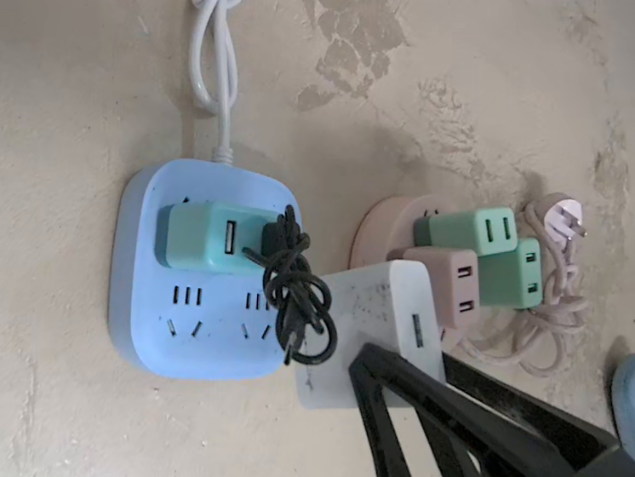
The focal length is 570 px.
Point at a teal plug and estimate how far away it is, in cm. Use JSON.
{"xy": [213, 232], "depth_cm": 25.6}
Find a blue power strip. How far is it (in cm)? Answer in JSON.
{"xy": [190, 324], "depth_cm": 27.8}
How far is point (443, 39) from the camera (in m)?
0.421
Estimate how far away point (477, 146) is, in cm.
45.3
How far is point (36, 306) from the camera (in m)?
0.258
